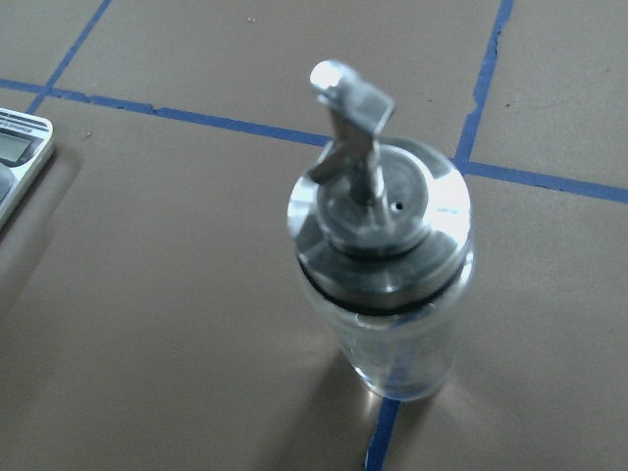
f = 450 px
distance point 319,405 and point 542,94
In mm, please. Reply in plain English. Going straight from point 319,405 to point 542,94 covers 263 millimetres.
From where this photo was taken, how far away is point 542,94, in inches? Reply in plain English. The depth of point 542,94 is 12.8 inches.
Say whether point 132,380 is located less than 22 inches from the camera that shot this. yes
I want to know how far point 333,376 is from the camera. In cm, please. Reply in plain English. Point 333,376 is at a depth of 27.0 centimetres.
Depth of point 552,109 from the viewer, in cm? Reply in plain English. From where the picture was taken, point 552,109 is about 31.8 centimetres away.
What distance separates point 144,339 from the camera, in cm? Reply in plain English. Looking through the camera, point 144,339 is about 30.4 centimetres away.
